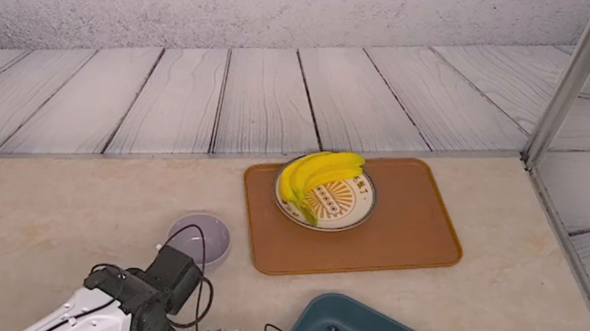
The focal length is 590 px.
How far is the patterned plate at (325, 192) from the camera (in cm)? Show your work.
Edges: (325, 152), (325, 233)
Real size: about 15.9 cm
Apparent size = 233 - 152 = 81 px
Distance = focal length * real size / apparent size = 590 * 15.9 / 81 = 115.8 cm
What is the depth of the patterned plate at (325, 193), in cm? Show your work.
Edges: (272, 193), (378, 193)
Real size: about 20.5 cm
Apparent size = 378 - 272 = 106 px
Distance = focal length * real size / apparent size = 590 * 20.5 / 106 = 114.1 cm
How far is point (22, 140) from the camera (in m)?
1.248
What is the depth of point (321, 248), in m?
1.078
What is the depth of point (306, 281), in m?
1.042
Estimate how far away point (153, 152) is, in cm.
127.1
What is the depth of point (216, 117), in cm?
119.4
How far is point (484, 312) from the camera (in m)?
1.000
